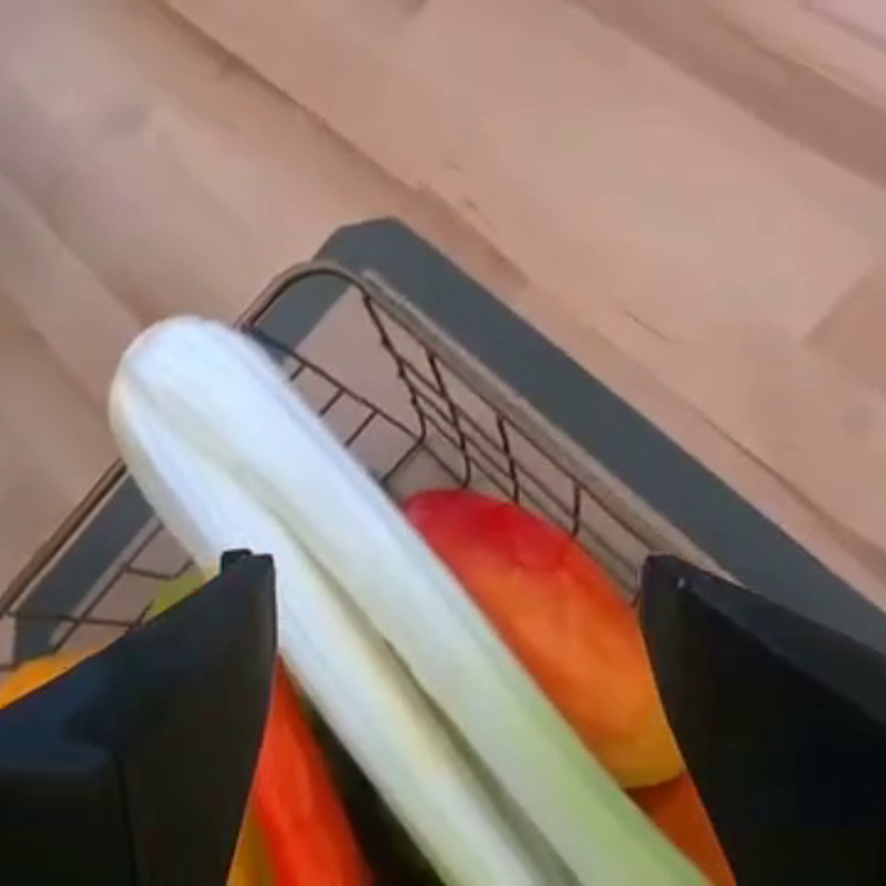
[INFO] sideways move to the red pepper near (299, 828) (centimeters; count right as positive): -4
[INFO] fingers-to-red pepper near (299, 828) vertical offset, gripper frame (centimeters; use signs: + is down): +10
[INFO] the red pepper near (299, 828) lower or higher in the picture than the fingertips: lower
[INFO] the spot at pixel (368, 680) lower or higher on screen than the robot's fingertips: lower
